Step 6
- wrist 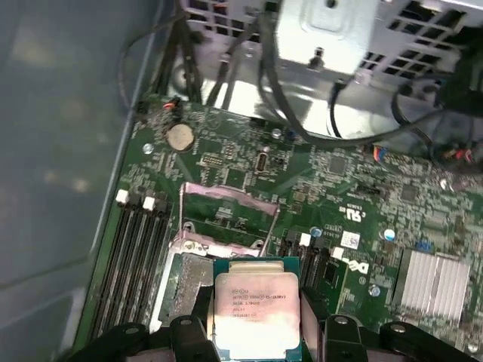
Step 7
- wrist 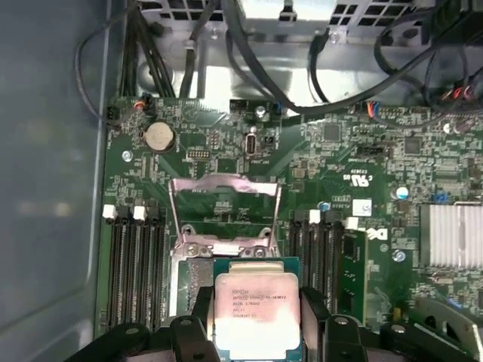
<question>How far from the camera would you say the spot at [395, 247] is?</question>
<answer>208 mm.</answer>
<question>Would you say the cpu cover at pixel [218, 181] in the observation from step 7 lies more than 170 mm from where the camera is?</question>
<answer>Yes.</answer>
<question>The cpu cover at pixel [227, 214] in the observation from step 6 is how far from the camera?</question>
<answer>231 mm.</answer>
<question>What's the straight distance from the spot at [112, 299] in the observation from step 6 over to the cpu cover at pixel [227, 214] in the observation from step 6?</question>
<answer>108 mm.</answer>
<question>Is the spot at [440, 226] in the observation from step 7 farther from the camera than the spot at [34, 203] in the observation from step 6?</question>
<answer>Yes.</answer>
